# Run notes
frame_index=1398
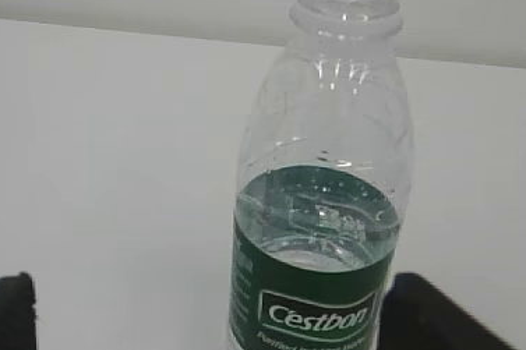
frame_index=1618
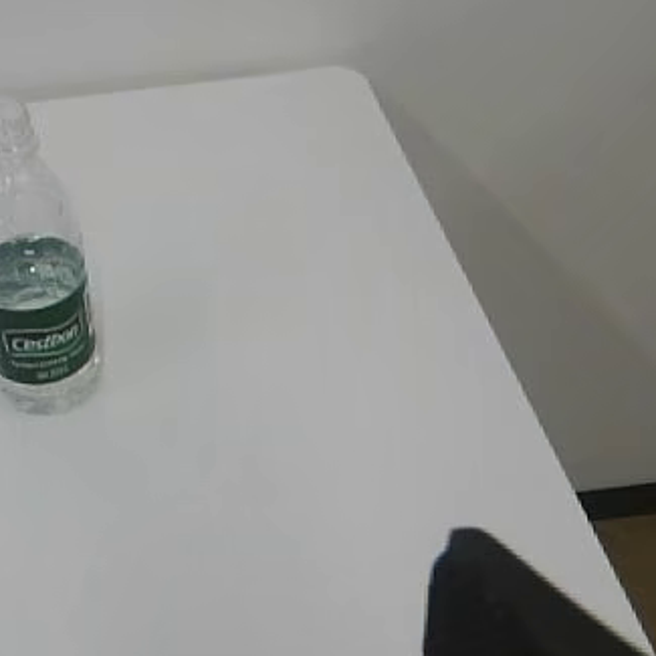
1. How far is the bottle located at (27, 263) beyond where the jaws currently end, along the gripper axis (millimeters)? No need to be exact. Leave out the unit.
344
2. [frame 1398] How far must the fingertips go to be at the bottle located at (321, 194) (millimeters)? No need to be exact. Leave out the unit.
97
